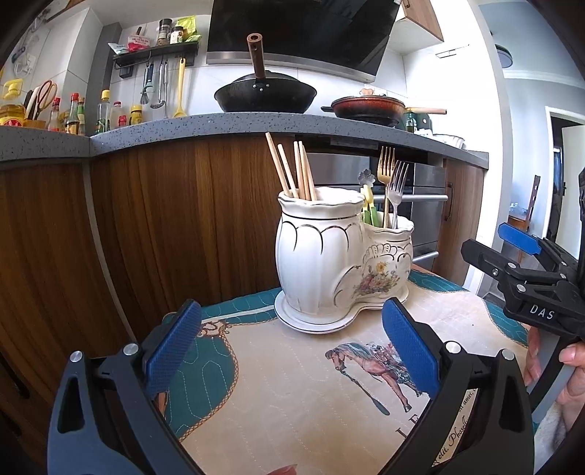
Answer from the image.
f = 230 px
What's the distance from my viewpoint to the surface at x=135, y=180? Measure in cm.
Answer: 36.9 cm or so.
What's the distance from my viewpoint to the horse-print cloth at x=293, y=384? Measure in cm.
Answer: Around 17.6 cm.
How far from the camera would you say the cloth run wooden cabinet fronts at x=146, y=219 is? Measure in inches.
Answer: Roughly 15.8 in from the viewpoint.
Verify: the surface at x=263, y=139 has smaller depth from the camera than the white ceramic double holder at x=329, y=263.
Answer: Nope
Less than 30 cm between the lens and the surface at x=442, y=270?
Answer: Nope
